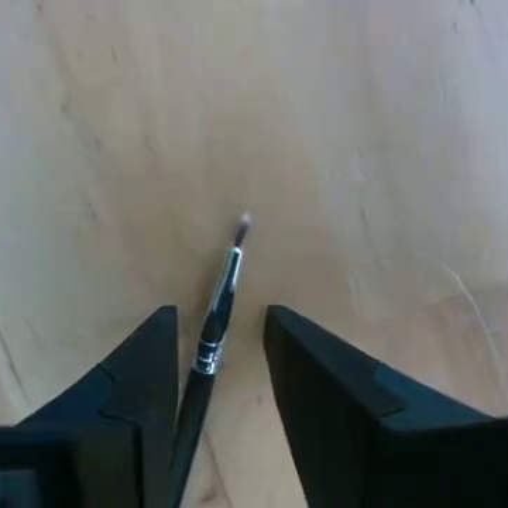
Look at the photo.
Question: Q: in the tool frame, how should the end effector translate to align with the brush located at column 219, row 305 in inches?
Answer: Left: 0.1 inches, up: 0.3 inches.

Question: Range to the brush located at column 219, row 305?
A. 0.5 inches
B. 2.0 inches
C. 1.0 inches
D. 4.1 inches
Answer: D

